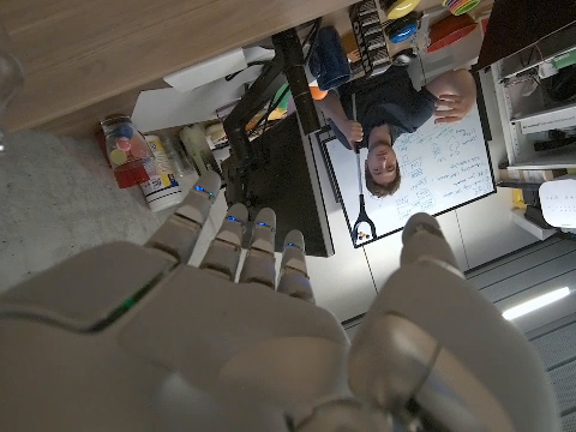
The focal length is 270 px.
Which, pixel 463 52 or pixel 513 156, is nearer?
pixel 463 52

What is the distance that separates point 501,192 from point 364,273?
53.68 inches

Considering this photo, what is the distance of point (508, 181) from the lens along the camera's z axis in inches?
81.88

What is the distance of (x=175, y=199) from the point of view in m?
0.909

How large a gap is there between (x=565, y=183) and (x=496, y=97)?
0.900m

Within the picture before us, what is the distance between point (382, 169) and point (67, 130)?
1.208m

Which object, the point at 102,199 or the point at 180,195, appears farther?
the point at 180,195

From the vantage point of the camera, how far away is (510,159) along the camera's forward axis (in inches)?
79.13

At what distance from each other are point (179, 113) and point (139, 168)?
18.0 centimetres

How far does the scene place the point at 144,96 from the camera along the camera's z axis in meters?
0.610

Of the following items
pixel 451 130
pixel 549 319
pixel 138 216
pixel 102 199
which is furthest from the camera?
pixel 451 130

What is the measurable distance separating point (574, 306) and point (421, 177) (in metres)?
1.174

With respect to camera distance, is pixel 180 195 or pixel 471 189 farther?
pixel 471 189

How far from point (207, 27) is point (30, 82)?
8.23 inches

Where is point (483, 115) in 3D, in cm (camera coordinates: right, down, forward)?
(143.8, -68.0, 185.2)

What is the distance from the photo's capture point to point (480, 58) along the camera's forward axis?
75.0 cm

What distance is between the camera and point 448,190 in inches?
75.90

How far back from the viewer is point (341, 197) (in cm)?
192.9

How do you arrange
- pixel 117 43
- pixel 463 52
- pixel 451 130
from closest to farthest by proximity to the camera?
1. pixel 117 43
2. pixel 463 52
3. pixel 451 130

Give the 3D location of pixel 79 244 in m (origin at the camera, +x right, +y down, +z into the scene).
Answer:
(-0.435, 0.056, 0.601)

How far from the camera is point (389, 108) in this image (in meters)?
1.325

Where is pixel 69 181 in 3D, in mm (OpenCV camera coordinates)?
(-476, -68, 630)

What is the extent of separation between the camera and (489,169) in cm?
190.5
